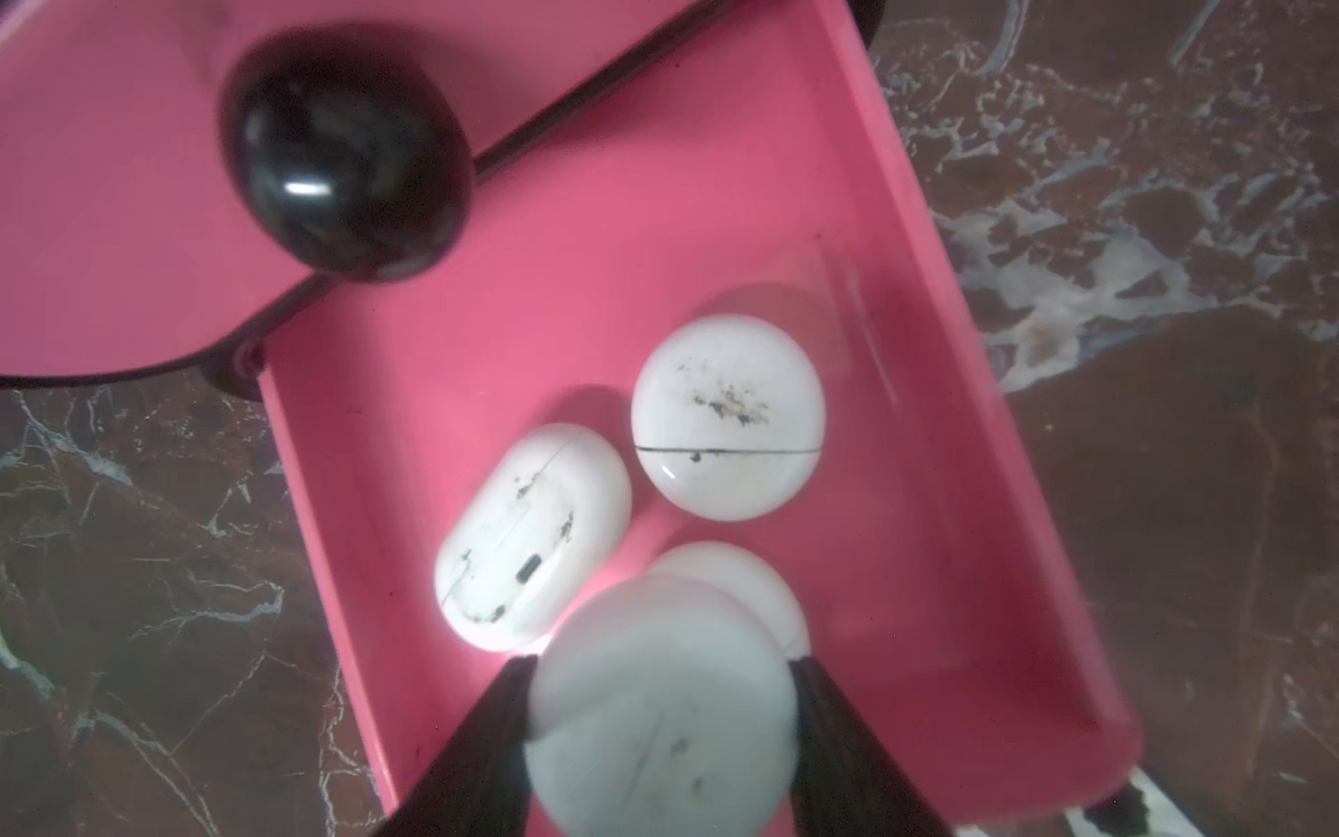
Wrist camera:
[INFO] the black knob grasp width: 29 mm.
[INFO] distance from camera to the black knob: 59 mm.
